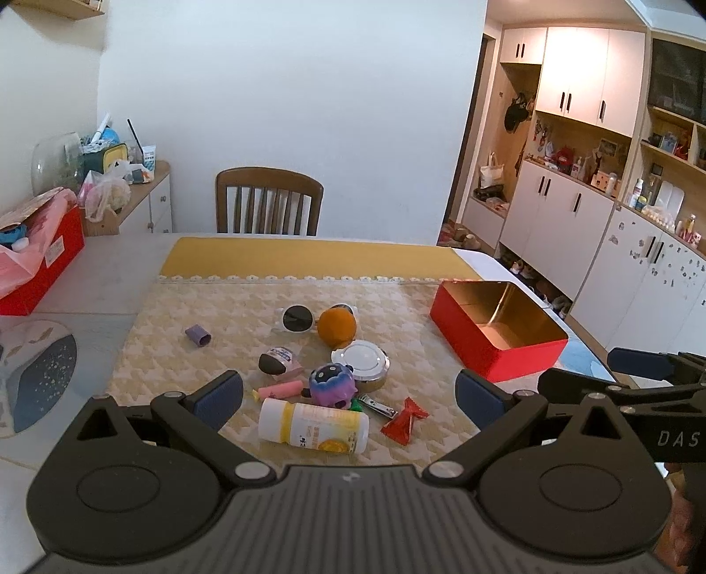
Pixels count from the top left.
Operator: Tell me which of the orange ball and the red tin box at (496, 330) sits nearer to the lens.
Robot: Of the two, the orange ball and the red tin box at (496, 330), the one nearest the camera is the orange ball.
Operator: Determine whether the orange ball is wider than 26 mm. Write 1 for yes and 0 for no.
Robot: 1
